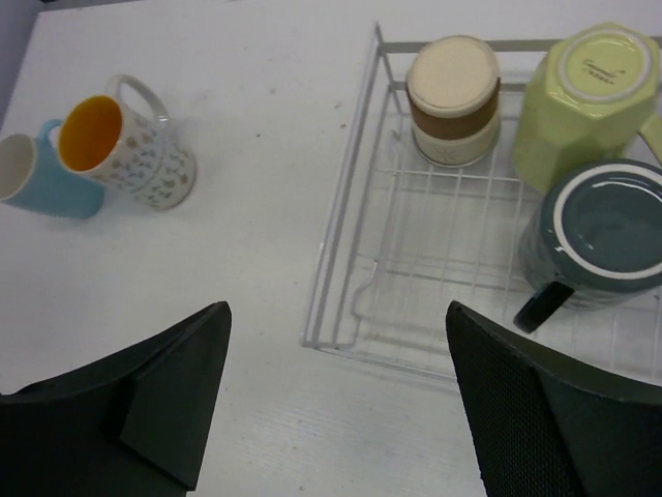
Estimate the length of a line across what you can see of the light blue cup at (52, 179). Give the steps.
Real span ≈ 11.0 cm
Opposite edges: (52, 120), (52, 214)
Span in pixels = 214 - 120 = 94 px
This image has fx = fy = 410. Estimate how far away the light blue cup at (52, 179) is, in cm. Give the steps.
Depth = focal length × real span / span in pixels = 410 × 11.0 / 94 = 48.0 cm
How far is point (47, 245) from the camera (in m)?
0.549
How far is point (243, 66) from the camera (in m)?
0.515
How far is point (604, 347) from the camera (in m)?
0.336
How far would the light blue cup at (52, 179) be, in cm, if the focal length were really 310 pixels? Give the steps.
Depth = focal length × real span / span in pixels = 310 × 11.0 / 94 = 36.3 cm
